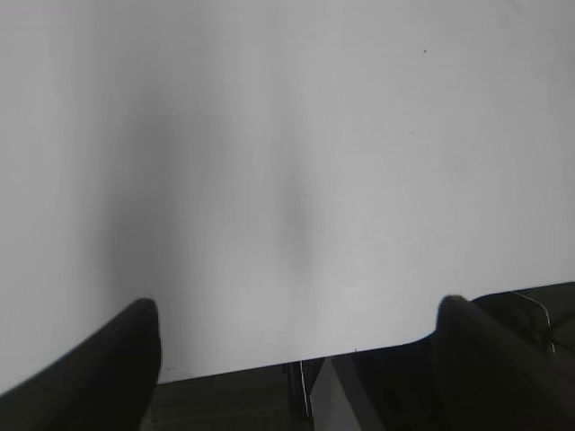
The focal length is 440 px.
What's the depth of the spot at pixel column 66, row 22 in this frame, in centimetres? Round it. It's roughly 30 centimetres from the lens.
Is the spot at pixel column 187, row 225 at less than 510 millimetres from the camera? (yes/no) Yes
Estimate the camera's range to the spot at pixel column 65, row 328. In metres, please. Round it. Its depth is about 0.30 metres.
